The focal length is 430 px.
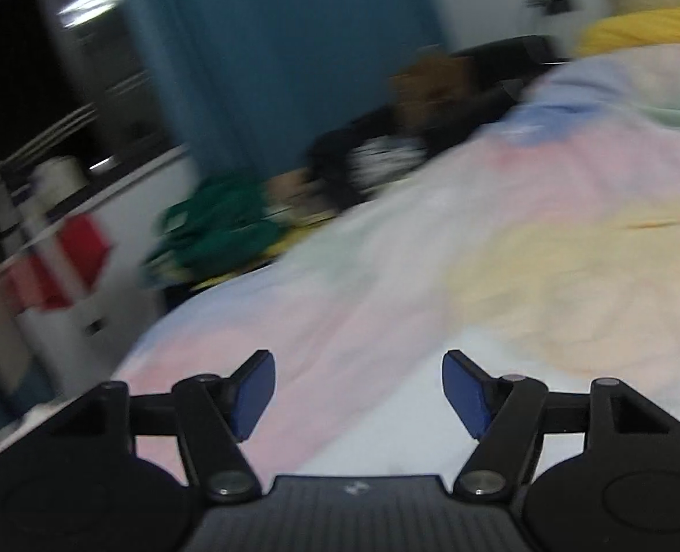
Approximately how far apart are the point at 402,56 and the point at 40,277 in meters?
1.665

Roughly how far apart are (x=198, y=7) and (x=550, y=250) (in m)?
1.565

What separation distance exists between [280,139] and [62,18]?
1.212 metres

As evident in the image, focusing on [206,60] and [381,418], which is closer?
[381,418]

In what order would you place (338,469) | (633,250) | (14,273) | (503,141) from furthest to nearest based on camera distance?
(14,273) → (503,141) → (633,250) → (338,469)

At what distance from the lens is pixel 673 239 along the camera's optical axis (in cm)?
34.1

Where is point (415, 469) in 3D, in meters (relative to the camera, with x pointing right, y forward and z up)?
(0.050, 0.270, -0.132)

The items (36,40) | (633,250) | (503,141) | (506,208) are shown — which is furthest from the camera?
(36,40)

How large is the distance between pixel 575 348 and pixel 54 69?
85.27 inches

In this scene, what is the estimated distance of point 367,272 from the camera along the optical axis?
513 millimetres

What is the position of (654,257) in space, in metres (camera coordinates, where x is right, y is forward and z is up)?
(0.306, 0.338, 0.015)

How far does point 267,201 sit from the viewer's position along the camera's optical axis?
4.746ft

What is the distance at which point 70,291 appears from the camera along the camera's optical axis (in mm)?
1050

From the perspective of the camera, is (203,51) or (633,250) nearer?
(633,250)

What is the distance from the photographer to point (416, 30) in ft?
5.484

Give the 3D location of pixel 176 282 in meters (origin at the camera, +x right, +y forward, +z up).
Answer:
(-0.557, 1.397, -0.026)

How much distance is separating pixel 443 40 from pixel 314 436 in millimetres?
1929

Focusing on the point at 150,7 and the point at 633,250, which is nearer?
the point at 633,250

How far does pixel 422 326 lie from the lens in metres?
0.400

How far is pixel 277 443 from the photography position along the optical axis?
329 millimetres

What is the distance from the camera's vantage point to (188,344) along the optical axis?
489 mm

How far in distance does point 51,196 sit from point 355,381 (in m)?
2.204

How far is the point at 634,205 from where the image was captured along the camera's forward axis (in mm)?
411
